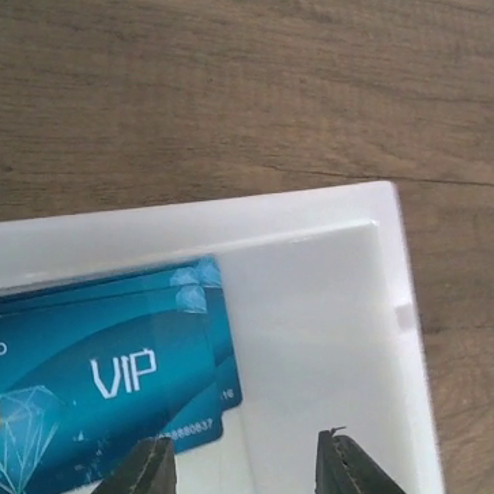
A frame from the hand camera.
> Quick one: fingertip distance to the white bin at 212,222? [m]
Approximately 0.048 m
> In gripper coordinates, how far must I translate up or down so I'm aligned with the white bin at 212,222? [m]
Up 0.035 m
